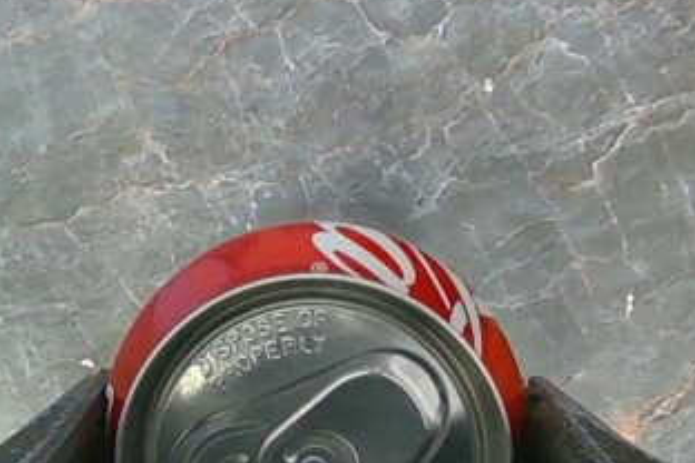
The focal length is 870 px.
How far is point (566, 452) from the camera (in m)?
0.114
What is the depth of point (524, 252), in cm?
23.9
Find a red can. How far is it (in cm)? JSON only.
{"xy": [319, 392], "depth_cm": 11.7}
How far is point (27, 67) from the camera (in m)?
0.237
